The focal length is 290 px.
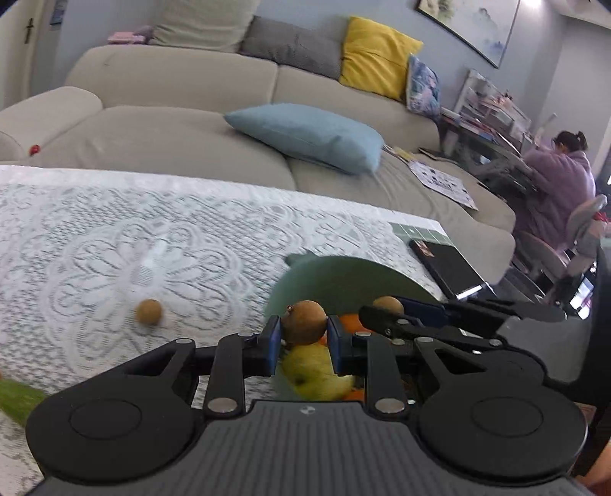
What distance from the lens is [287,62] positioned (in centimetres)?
109.2

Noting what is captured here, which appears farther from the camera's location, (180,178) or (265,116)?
(265,116)

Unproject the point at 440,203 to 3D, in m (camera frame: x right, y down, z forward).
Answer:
(0.454, -0.174, 0.886)

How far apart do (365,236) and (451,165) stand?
1.12 meters

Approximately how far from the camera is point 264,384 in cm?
24.1

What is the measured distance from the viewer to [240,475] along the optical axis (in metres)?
0.04

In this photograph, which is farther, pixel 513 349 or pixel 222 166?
pixel 222 166

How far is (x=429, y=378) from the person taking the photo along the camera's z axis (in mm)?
73

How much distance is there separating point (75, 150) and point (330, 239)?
2.084 ft

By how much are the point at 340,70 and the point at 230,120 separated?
2.520 feet

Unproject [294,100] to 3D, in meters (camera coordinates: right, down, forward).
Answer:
(-0.055, -0.686, 1.139)

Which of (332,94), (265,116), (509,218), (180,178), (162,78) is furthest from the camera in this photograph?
(332,94)

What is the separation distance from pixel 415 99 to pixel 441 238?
3.316 ft

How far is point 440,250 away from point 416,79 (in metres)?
1.17

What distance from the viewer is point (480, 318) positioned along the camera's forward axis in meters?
0.17

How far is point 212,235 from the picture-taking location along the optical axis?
39.3cm

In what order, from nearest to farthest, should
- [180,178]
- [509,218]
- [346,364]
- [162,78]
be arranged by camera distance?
[346,364] → [180,178] → [162,78] → [509,218]

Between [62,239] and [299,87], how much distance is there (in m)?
1.16

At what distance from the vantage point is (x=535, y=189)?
1.17 metres

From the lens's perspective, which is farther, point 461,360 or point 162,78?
point 162,78

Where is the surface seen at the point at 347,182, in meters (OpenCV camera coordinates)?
(0.107, -0.191, 0.738)

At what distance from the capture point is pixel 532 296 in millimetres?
1311

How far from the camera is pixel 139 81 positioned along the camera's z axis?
0.88 meters
